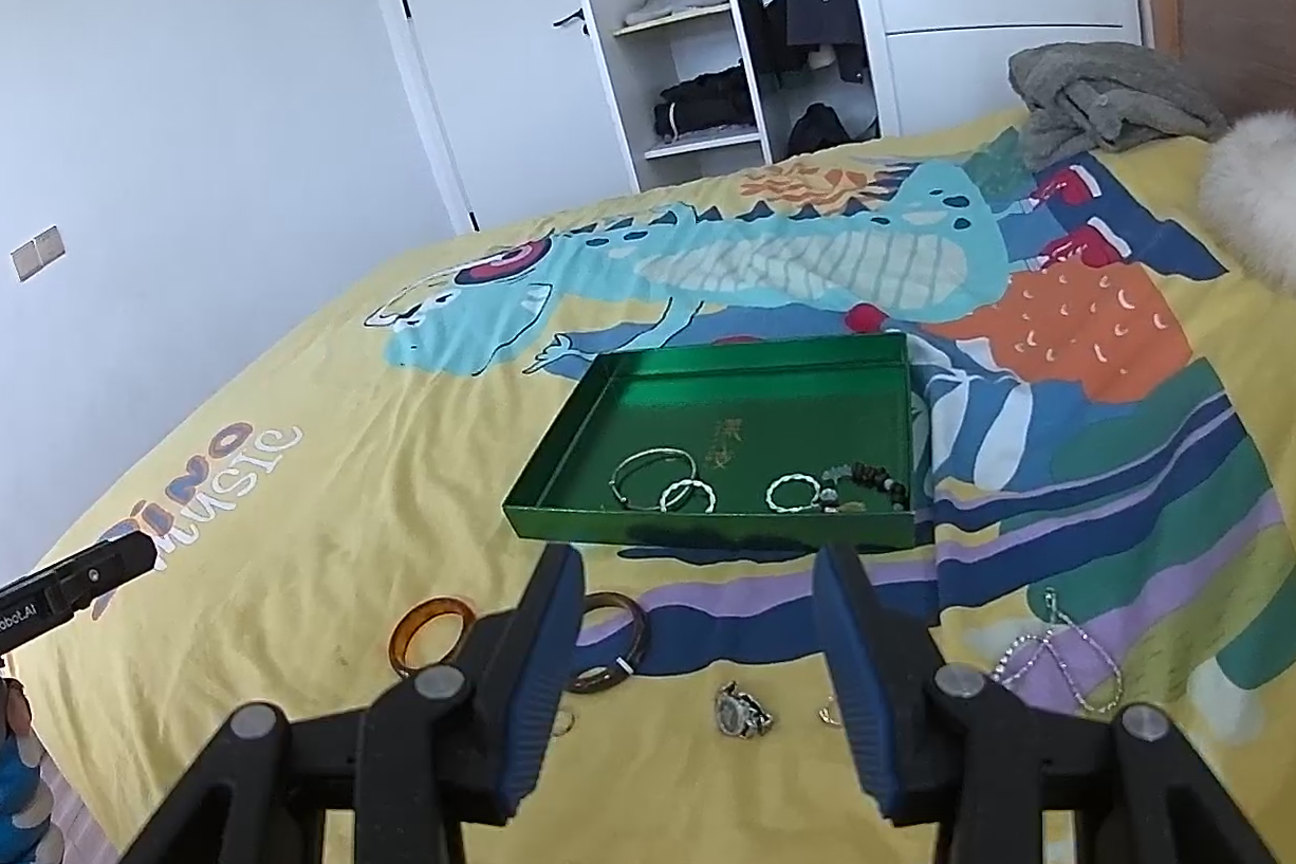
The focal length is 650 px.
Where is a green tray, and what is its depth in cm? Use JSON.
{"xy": [758, 410], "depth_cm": 56.0}
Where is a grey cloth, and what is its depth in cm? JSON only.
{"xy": [1092, 95], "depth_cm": 68.2}
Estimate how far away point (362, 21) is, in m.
2.091
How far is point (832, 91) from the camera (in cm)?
179.1
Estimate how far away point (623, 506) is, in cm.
49.0
